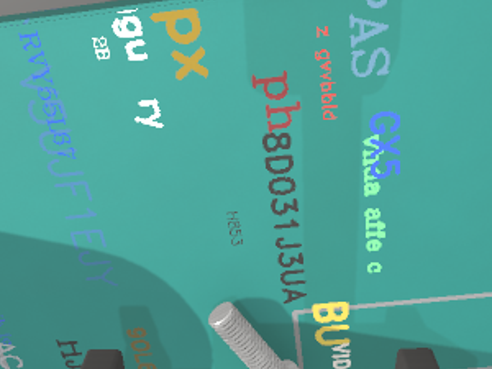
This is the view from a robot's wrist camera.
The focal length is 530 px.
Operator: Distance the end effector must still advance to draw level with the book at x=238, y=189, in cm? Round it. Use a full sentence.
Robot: In the pointing direction, the distance still to close between the jaws and the book at x=238, y=189 is 3 centimeters.
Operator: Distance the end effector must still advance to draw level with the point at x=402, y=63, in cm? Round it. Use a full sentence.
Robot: In the pointing direction, the distance still to close between the jaws and the point at x=402, y=63 is 3 centimeters.
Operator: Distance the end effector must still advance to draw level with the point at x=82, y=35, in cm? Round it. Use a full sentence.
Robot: In the pointing direction, the distance still to close between the jaws and the point at x=82, y=35 is 3 centimeters.
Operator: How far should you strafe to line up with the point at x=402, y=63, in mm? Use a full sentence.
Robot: The side-to-side move that centers the gripper on the point at x=402, y=63 is 37 millimeters right.
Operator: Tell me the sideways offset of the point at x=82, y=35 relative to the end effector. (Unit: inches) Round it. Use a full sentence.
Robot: Compared with the fingertips, the point at x=82, y=35 sits off to the side by 2 inches left.
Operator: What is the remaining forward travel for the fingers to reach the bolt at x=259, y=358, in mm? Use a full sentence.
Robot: Only counting the approach direction, the bolt at x=259, y=358 is forward of the fingertip plane by 16 millimeters.
